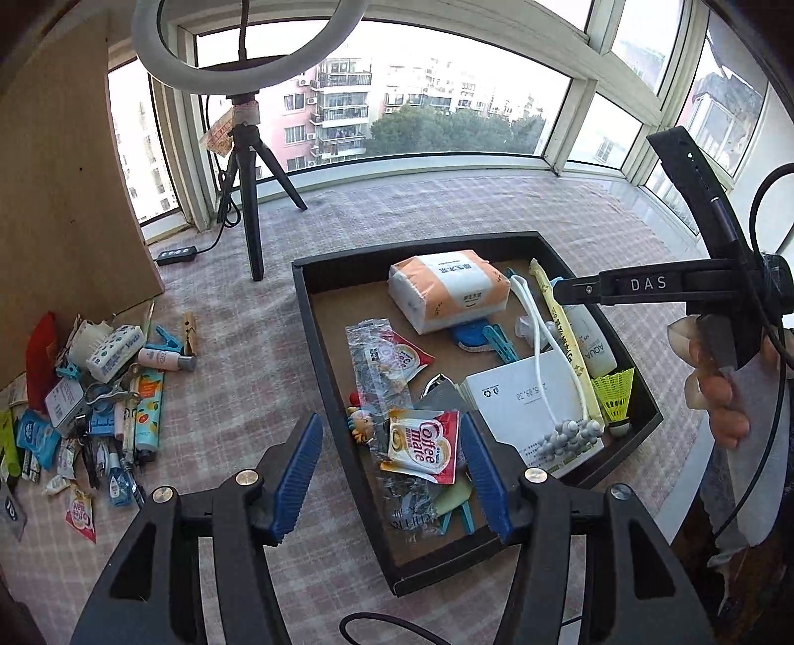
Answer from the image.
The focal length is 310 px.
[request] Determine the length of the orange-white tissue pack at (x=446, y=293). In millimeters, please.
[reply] ~117 millimeters.
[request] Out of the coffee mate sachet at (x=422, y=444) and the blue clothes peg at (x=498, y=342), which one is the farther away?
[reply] The blue clothes peg.
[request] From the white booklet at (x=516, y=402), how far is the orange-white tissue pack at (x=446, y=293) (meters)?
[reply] ~0.120 meters.
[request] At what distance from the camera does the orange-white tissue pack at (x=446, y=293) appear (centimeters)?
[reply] ~28.2 centimeters.
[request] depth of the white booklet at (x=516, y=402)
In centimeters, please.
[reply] ~25.3 centimeters.
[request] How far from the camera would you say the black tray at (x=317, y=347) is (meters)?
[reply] ~0.254 meters.
